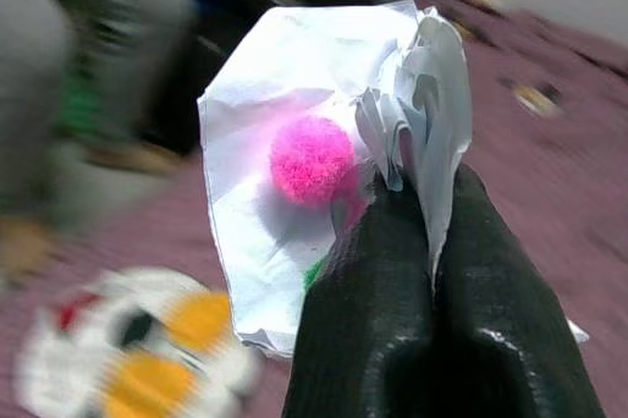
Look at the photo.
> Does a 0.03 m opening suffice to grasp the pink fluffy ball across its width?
yes
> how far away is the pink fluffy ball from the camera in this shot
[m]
0.115 m from the camera.
